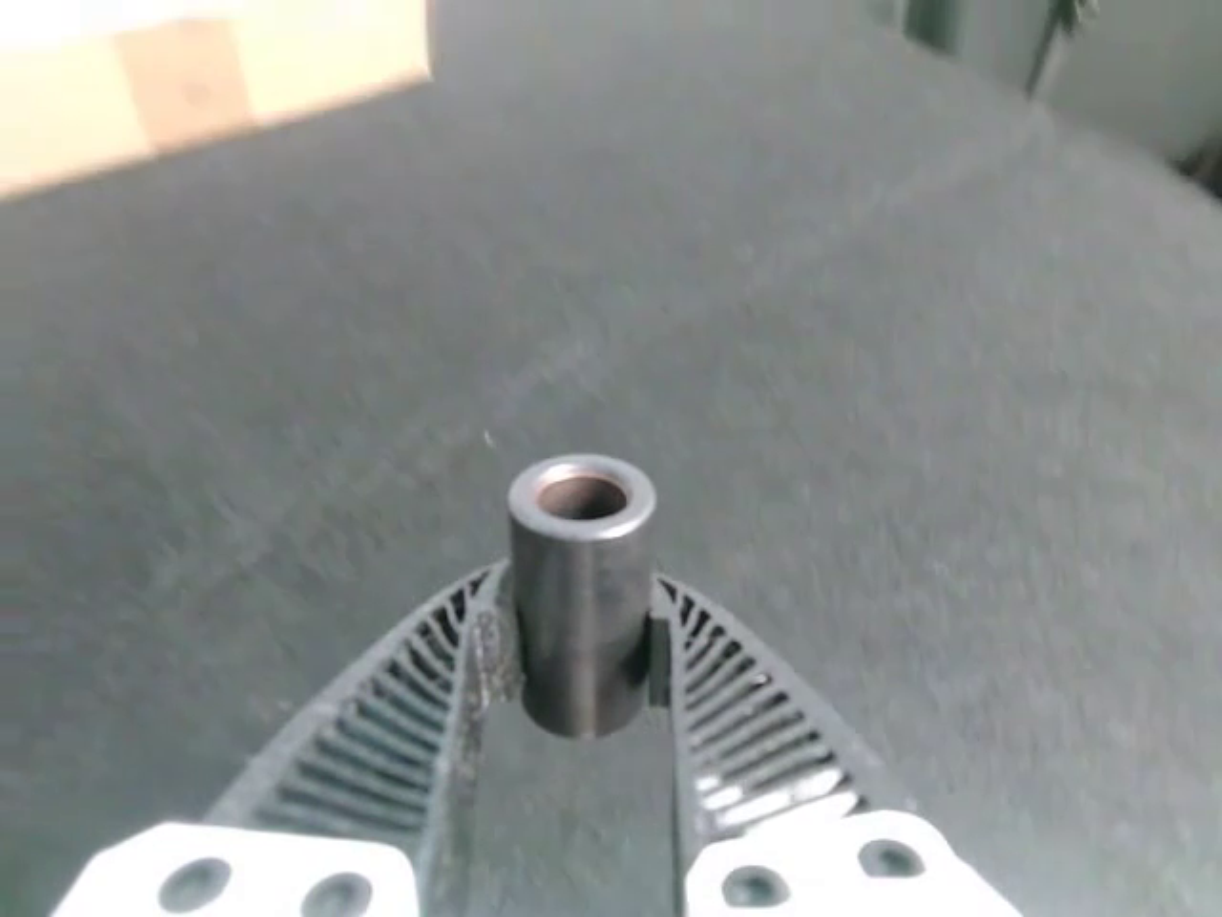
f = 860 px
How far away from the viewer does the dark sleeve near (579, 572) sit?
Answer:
About 11.5 cm
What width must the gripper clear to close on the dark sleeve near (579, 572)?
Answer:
About 1.9 cm
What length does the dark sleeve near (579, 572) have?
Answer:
About 4.2 cm
